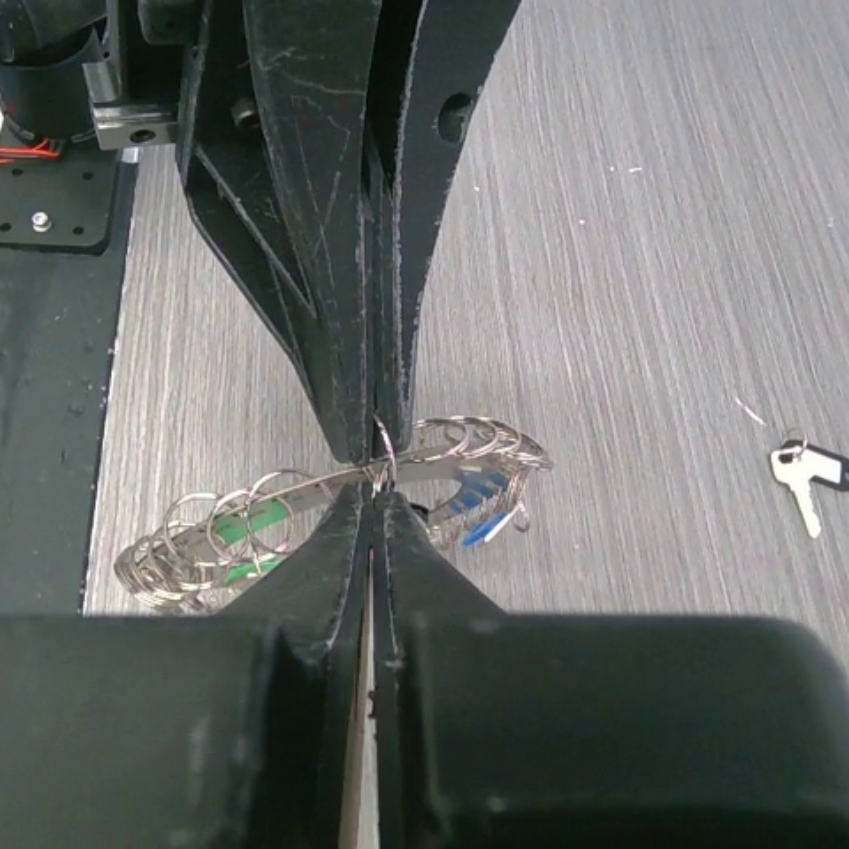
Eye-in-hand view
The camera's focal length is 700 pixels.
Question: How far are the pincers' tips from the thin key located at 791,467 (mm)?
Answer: 348 mm.

